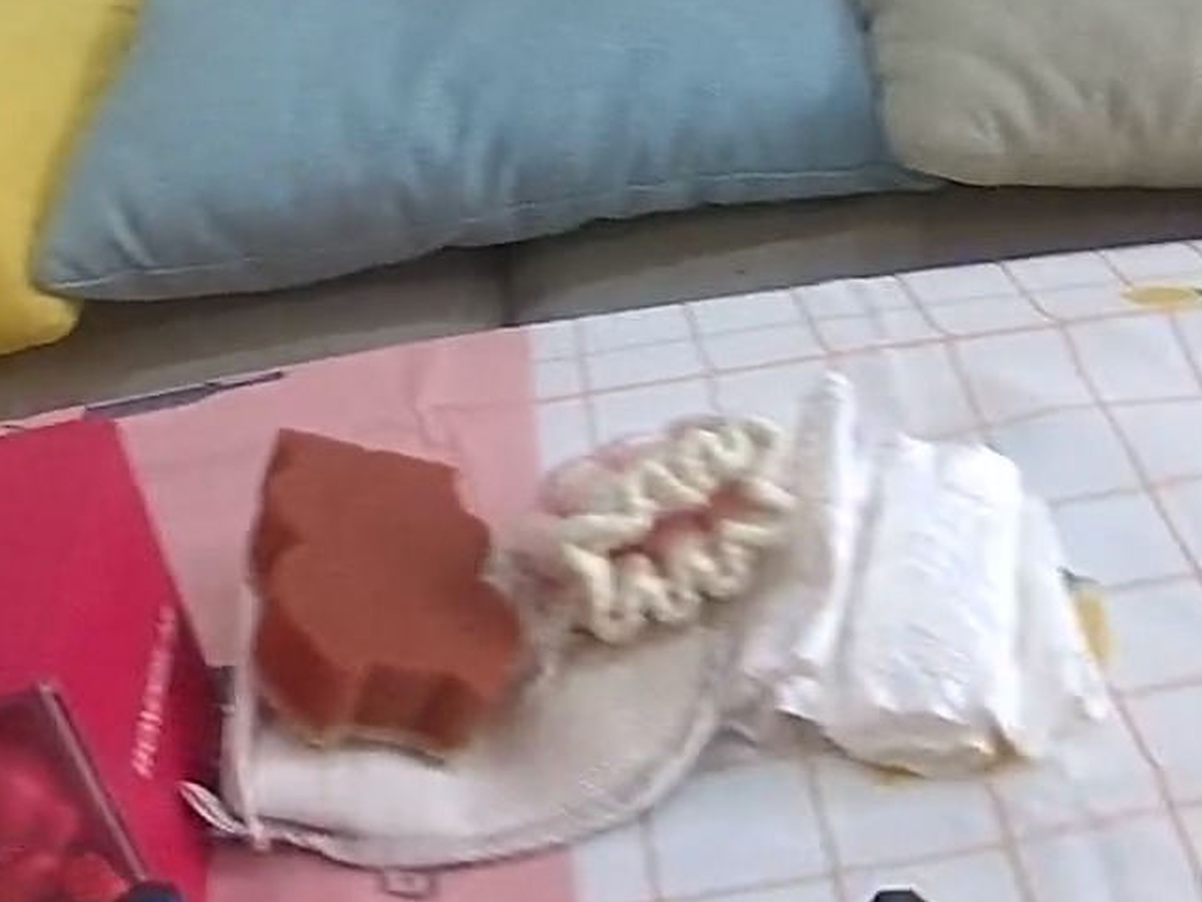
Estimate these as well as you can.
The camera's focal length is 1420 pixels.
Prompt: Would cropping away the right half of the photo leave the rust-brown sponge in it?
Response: yes

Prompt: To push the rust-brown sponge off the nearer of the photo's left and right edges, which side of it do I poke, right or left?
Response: right

